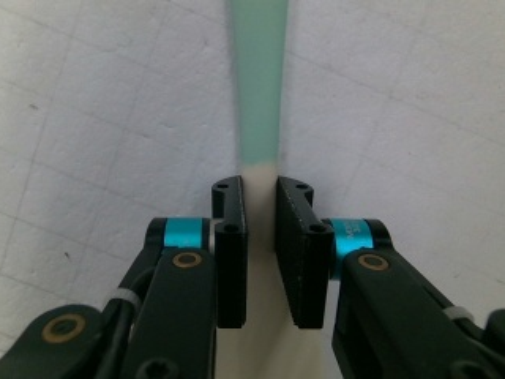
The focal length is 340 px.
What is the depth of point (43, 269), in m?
0.111
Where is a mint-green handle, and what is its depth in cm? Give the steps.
Position in the image: (254, 90)
Endpoints: (237, 82), (280, 82)
Size in the image = 280 − 237 = 43 px
Physical size ≈ 1.3 cm
Depth = focal length × physical size / size in the image = 340 × 1.3 / 43 = 10.3 cm
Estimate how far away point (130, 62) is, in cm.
10.1
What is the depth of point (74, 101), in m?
0.103
